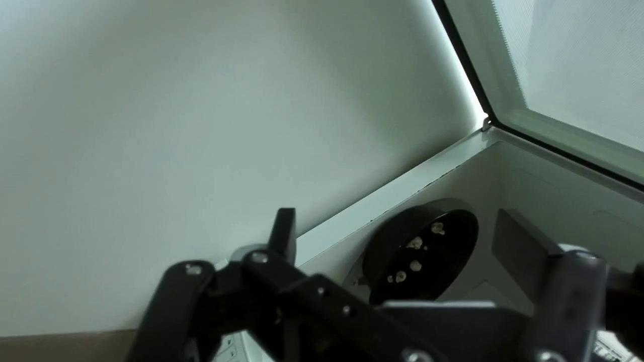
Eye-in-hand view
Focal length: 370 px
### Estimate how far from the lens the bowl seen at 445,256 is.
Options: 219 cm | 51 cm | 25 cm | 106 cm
51 cm

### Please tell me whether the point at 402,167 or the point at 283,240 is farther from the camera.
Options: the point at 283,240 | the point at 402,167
the point at 402,167

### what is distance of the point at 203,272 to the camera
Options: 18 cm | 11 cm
11 cm

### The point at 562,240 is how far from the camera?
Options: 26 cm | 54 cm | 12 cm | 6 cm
54 cm

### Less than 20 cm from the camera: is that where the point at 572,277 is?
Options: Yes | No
Yes

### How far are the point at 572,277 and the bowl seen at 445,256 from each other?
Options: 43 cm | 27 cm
43 cm

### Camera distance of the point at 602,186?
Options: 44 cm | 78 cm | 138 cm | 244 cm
44 cm

